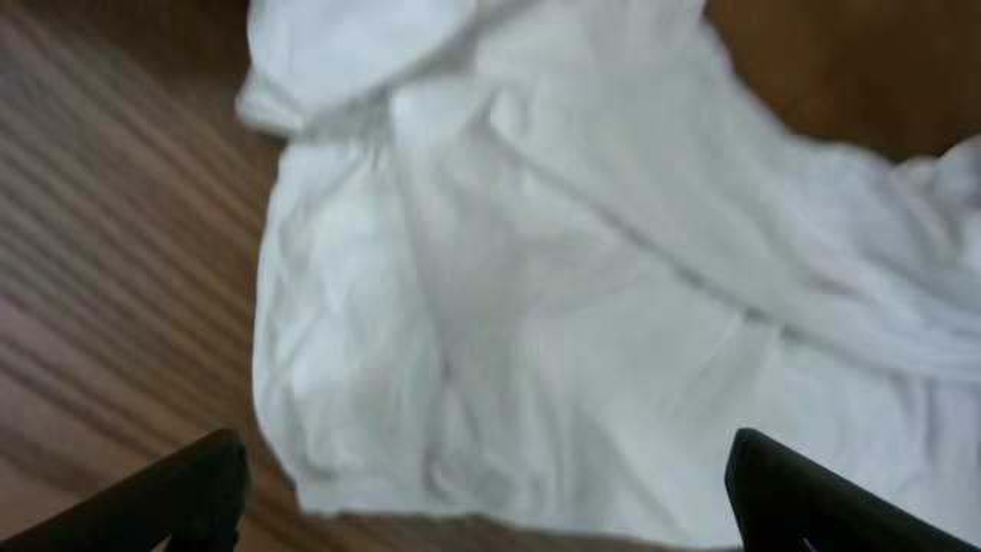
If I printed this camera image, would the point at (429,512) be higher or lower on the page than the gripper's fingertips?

Lower

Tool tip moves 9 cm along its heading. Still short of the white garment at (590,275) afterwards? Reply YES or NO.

YES

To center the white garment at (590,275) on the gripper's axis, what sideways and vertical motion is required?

Right: 4.5 cm, down: 2.5 cm

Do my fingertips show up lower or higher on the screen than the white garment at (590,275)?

Lower

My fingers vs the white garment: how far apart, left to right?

Right: 4.5 cm

